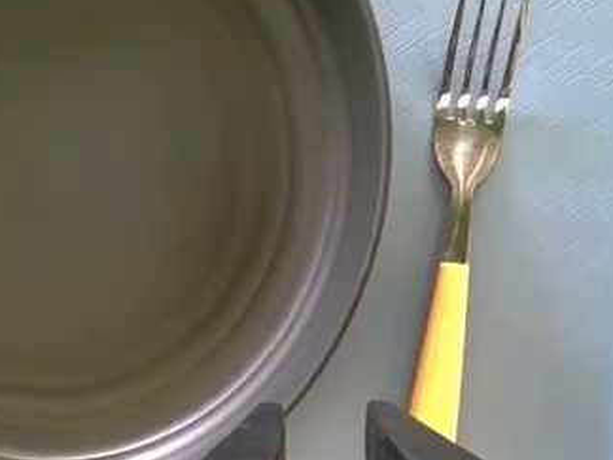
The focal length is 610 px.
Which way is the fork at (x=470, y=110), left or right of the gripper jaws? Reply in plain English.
From the hand's current position, the fork at (x=470, y=110) is to the right.
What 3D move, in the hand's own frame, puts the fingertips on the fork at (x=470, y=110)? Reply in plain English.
The hand-frame displacement from the fingertips to the fork at (x=470, y=110) is 5.9 cm to the right, 5.0 cm up and 13.2 cm forward.
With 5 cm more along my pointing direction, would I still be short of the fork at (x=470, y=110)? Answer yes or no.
yes
